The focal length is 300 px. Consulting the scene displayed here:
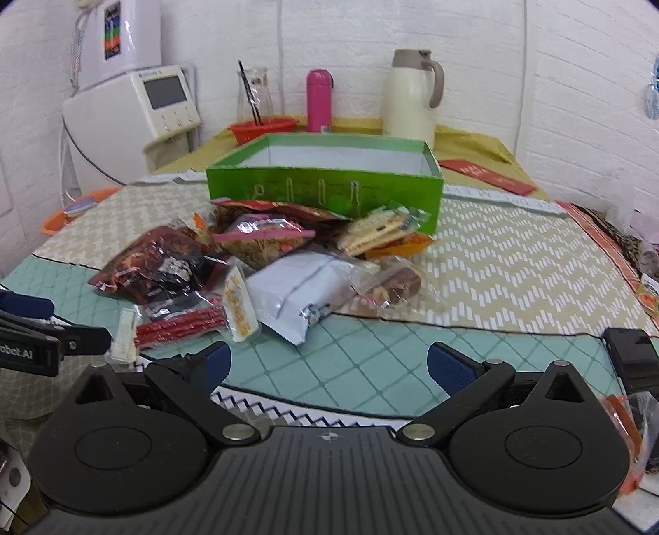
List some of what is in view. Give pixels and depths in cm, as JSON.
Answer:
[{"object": "green box", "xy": [325, 185], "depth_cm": 32.7}]

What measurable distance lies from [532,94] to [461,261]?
69.3 cm

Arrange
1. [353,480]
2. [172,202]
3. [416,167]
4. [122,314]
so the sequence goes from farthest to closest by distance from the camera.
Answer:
[416,167], [172,202], [122,314], [353,480]

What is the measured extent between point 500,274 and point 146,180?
66.7 centimetres

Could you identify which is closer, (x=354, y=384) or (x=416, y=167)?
(x=354, y=384)

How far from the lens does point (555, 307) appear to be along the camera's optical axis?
0.231 m

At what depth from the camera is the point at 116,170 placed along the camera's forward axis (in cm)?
73.2

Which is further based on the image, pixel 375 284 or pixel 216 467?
pixel 375 284

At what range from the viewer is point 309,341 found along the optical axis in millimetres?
214

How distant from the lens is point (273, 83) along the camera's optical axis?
753 mm

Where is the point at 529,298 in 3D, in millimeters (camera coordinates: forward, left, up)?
(244, -186, -28)

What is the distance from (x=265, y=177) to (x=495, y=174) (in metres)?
0.487

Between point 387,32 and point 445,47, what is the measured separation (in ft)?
0.507

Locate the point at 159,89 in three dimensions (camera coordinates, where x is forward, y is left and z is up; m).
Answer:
(0.655, 0.479, 0.499)

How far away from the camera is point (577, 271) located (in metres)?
0.276

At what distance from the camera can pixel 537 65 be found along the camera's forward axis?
1.795ft

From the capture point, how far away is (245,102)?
674mm

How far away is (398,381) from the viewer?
7.26 inches
